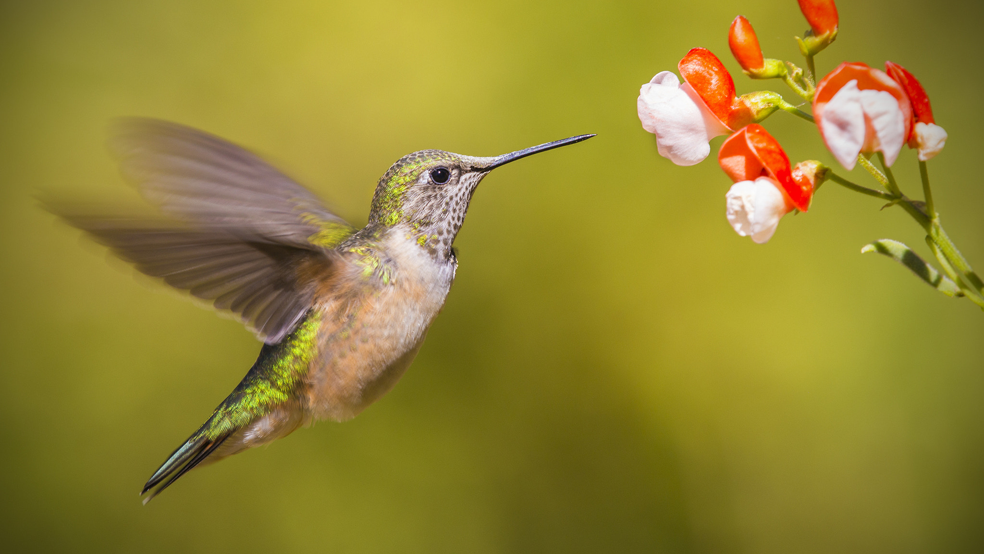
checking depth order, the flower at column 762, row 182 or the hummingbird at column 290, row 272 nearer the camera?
flower
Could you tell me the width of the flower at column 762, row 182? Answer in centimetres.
1.4
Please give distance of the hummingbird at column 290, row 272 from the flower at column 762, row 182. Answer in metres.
0.078
